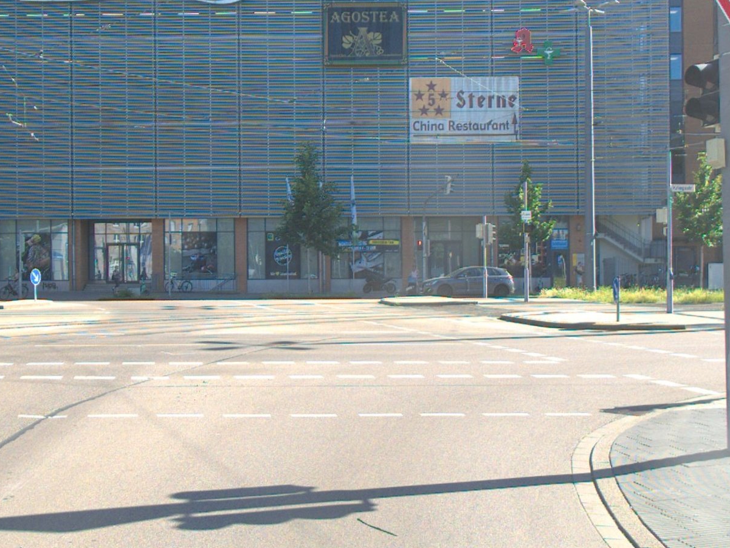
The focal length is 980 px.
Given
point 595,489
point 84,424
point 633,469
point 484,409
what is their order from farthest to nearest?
point 484,409 > point 84,424 > point 633,469 > point 595,489

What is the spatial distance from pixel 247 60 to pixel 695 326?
44126 millimetres

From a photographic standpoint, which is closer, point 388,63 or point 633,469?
point 633,469

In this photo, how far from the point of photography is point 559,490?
7059 mm

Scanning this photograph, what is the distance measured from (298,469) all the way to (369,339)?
38.0ft

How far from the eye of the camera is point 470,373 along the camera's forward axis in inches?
549

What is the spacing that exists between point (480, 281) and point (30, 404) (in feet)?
119

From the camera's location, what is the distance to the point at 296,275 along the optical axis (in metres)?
63.0

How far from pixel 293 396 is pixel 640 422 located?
381cm

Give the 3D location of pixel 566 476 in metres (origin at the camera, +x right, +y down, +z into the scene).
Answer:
(1.50, 1.44, 7.50)

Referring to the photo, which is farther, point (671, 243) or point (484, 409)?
point (671, 243)

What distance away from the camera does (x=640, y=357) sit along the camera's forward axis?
16456 millimetres

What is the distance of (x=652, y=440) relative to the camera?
8.94 m

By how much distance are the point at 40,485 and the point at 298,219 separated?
4690 cm

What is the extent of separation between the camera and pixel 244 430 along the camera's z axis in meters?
9.11

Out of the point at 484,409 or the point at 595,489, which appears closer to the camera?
the point at 595,489

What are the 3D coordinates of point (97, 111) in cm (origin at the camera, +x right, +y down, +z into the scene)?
(-1710, -990, 6168)

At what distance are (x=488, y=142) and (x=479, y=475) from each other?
56761mm

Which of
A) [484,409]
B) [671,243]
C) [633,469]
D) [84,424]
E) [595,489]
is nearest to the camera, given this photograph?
[595,489]

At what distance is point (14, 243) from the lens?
62.2 metres

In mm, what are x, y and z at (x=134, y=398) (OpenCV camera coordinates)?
(-2600, 1341, 10936)

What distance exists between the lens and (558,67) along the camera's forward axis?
2487 inches

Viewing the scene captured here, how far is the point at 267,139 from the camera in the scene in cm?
6221
